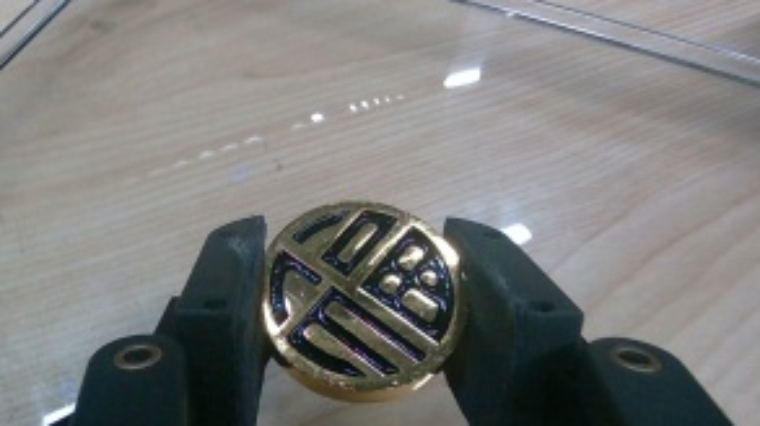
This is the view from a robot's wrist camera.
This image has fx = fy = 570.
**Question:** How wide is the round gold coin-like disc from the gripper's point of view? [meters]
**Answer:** It measures about 0.032 metres.

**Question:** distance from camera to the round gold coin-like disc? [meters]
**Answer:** It's about 0.090 metres away.

